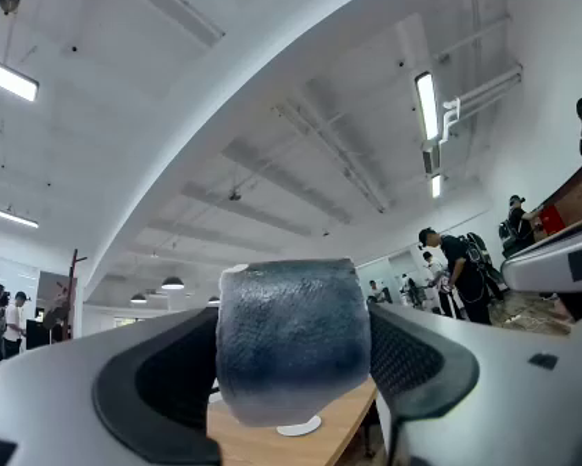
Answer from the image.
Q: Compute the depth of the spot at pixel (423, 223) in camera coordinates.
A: about 18.3 ft
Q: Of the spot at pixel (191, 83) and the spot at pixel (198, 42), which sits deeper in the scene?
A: the spot at pixel (191, 83)
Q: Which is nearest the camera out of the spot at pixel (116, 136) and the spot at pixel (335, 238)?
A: the spot at pixel (116, 136)
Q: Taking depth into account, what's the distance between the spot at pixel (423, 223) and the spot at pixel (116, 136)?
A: about 24.0 ft
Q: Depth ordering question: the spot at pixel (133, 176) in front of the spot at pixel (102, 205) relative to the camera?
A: yes
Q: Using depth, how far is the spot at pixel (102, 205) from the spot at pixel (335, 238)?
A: about 21.6 ft
